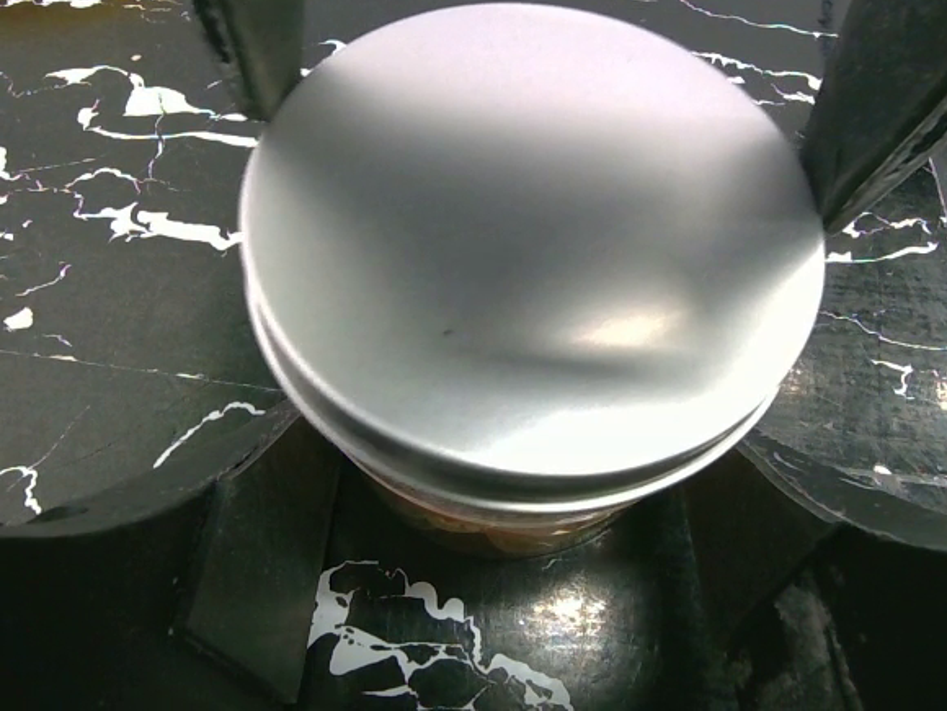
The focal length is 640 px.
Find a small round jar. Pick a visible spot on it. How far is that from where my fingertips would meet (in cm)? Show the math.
Where the fingertips would meet: at (516, 407), depth ≈ 14.9 cm
Small round jar: at (534, 237), depth ≈ 8.4 cm
Ahead = object depth − fingertip depth = 8.4 − 14.9 = -6.5 cm
Right of the fingertips ≈ 0.3 cm
Down from the fingertips ≈ -3.1 cm
Distance = √(ahead² + right² + down²) = √((-6.5)² + 0.3² + (-3.1)²) = 7.2 cm
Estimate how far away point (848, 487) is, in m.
0.088
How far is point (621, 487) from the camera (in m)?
0.082
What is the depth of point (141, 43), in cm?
21.2
